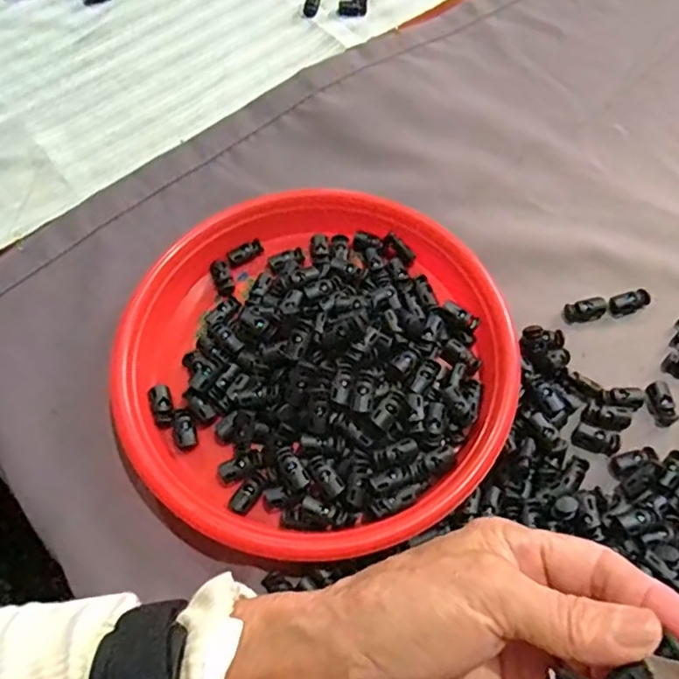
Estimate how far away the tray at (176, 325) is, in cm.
41.1
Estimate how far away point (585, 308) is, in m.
0.43
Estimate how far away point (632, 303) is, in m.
0.43
